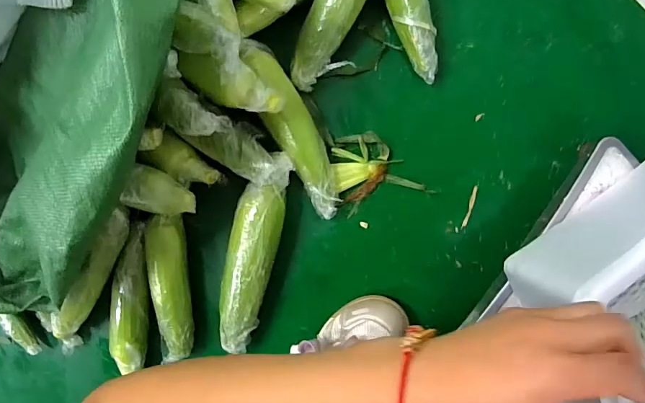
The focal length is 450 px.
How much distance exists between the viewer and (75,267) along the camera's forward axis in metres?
0.42

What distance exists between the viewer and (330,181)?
1.770 feet

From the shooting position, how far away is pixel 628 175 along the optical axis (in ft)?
1.50

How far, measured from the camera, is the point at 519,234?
0.56 m

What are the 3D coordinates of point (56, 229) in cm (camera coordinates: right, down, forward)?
(-26.3, 2.8, 38.4)

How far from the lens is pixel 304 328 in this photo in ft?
1.88

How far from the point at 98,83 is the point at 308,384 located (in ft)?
1.04

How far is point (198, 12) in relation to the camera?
42.0cm

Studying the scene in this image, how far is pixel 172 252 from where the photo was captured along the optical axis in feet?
1.76

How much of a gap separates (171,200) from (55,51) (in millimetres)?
236

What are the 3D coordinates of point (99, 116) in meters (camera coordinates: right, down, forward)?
(-0.200, -0.077, 0.360)

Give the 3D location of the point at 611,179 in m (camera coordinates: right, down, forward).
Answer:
(0.354, -0.026, 0.459)

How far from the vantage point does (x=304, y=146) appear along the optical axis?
0.52m

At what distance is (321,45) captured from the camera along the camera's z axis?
527mm
